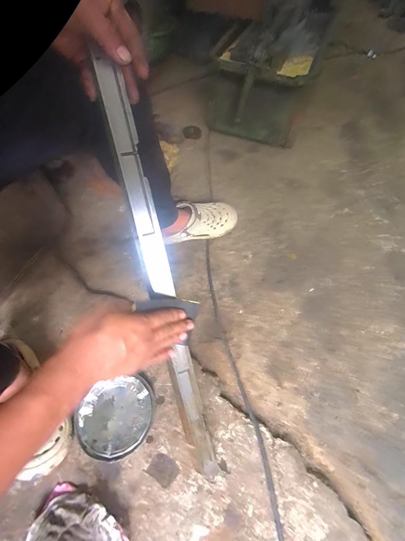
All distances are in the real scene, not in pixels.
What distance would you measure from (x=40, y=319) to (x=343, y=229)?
912 millimetres

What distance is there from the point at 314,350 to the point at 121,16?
2.234ft

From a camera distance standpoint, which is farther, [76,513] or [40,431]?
[76,513]

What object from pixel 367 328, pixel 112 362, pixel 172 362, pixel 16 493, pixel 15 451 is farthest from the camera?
pixel 367 328

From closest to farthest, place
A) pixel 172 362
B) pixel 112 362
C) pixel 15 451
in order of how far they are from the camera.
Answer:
1. pixel 15 451
2. pixel 112 362
3. pixel 172 362

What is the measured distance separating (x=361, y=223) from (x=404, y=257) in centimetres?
15.7

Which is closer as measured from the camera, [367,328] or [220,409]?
[220,409]

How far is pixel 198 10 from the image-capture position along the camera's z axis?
4.323 feet

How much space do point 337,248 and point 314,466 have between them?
0.568 metres

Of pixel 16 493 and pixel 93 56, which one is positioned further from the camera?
pixel 16 493

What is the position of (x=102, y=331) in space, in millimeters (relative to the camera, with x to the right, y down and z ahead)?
(-109, 66, 265)

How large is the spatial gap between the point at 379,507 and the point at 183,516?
37.3 centimetres

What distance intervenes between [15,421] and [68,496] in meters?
0.367

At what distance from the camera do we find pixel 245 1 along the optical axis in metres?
1.063

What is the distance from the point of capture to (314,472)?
0.479 metres

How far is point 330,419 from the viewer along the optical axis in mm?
525

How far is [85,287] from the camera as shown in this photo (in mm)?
647

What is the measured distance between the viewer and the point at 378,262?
28.62 inches

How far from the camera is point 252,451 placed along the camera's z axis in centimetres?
47.6

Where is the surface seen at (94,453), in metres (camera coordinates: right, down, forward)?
(-0.203, 0.346, 0.460)

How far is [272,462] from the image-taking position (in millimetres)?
468

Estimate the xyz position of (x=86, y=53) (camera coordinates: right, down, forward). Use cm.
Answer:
(-12.7, -23.9, 26.9)

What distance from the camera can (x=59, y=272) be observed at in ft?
2.192
